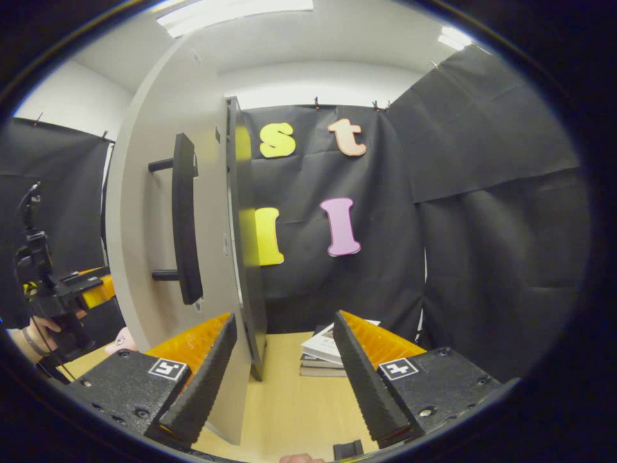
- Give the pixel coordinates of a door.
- (153, 212)
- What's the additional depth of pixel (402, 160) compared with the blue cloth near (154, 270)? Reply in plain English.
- I'd need a view that shows the blue cloth, and this one doesn't.
